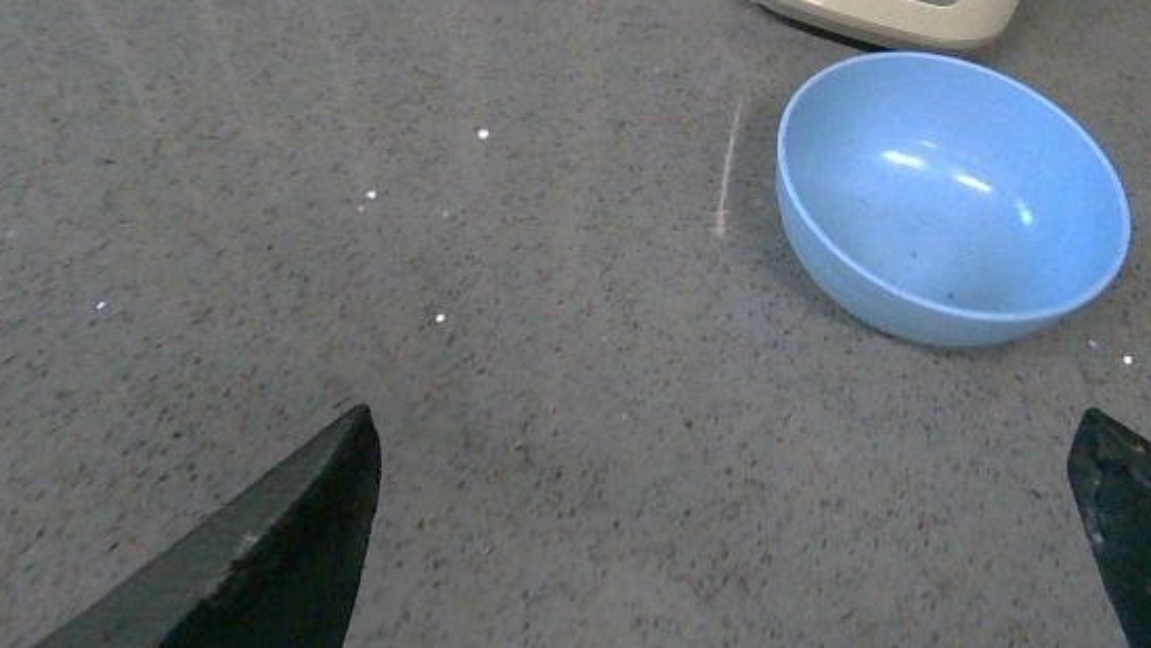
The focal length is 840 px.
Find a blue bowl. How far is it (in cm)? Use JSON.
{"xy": [954, 208], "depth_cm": 36.3}
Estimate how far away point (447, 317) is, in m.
0.317
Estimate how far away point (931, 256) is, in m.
0.351
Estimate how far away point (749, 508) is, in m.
0.278
